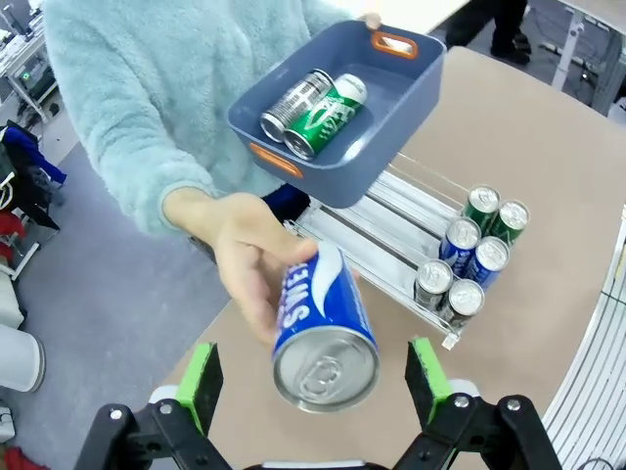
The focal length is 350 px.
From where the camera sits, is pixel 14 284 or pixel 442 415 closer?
pixel 442 415

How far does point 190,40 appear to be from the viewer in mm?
428

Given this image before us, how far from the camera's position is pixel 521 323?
0.537 metres

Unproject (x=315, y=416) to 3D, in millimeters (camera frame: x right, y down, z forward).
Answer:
(2, 301, 541)

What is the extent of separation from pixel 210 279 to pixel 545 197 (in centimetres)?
150.7

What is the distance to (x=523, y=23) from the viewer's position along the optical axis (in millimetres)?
2198

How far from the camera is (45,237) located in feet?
6.926

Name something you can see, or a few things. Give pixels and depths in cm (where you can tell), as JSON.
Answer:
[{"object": "dark blue bin", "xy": [342, 187], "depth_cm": 39.2}, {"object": "green can", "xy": [328, 117], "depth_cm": 43.6}, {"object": "blue can", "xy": [323, 324]}]

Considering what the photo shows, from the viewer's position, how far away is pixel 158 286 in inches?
68.64

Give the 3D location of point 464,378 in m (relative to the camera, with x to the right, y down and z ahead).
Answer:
(0.251, 0.235, 0.522)

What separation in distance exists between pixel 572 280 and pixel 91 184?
2.791 m

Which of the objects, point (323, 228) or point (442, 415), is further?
point (323, 228)

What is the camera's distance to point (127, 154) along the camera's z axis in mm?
371

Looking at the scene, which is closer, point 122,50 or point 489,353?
point 122,50

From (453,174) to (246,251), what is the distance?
55.9 centimetres

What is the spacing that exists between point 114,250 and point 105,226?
0.769 ft

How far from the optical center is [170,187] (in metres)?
0.336

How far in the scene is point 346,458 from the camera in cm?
50.0
